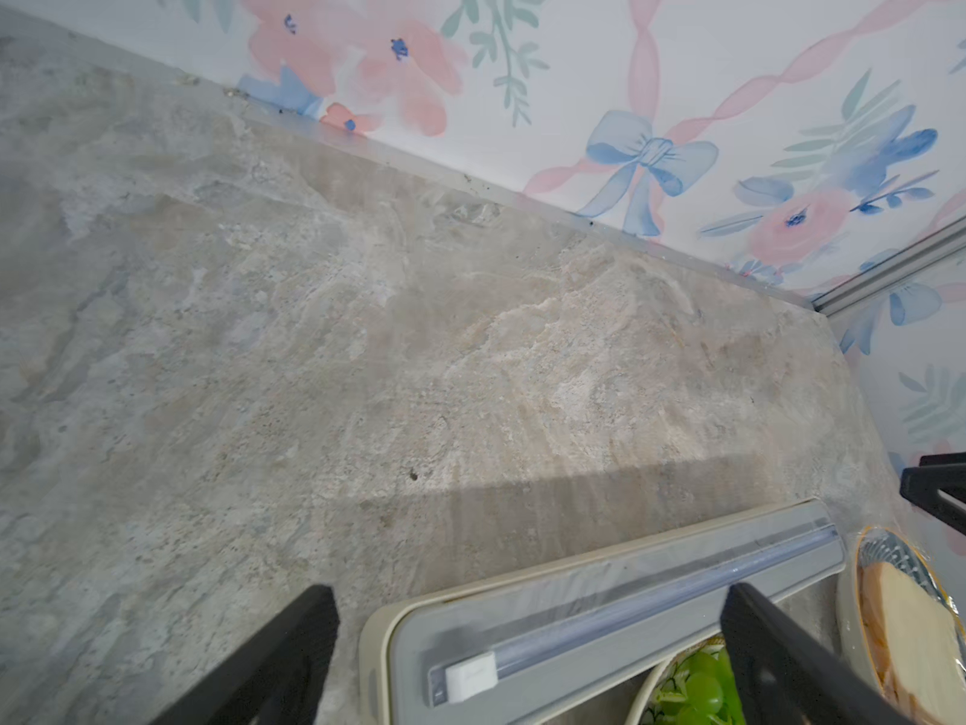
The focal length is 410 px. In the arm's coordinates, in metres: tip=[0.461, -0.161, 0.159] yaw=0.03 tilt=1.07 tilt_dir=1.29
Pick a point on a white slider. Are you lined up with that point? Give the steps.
White slider: at (470, 679)
Where the gripper would land if lowered vertically: (426, 606)
Error right in the picture ≈ 0.017 m
Error up in the picture ≈ -0.023 m
Picture right, in the arm's axes = (cos(yaw), sin(yaw)) = (cos(0.03), sin(0.03)) = (1.000, 0.030)
Picture up, in the arm's axes = (-sin(yaw), cos(yaw)) = (-0.030, 1.000)
Move = error right * picture right + error up * picture up = 0.017 * (1.000, 0.030) + (-0.023) * (-0.030, 1.000) = (0.018, -0.022) m
New position = tip + move = (0.461, -0.161) + (0.018, -0.022) = (0.479, -0.183) m
Length of the move = sqrt(0.018^2 + (-0.022)^2) = 0.028 m
Lined up (within 0.02 m)? 0.028 >= 0.02, so no
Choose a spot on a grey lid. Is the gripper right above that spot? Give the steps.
Grey lid: at (558, 602)
Where the gripper would land if lowered vertically: (426, 606)
Error right in the picture ≈ 0.060 m
Error up in the picture ≈ 0.002 m
Picture right, in the arm's axes = (cos(yaw), sin(yaw)) = (cos(0.03), sin(0.03)) = (1.000, 0.030)
Picture up, in the arm's axes = (-sin(yaw), cos(yaw)) = (-0.030, 1.000)
Move = error right * picture right + error up * picture up = 0.060 * (1.000, 0.030) + 0.002 * (-0.030, 1.000) = (0.060, 0.004) m
New position = tip + move = (0.461, -0.161) + (0.060, 0.004) = (0.521, -0.157) m
Length of the move = sqrt(0.060^2 + 0.004^2) = 0.060 m
Lined up (within 0.02 m)? 0.060 >= 0.02, so no
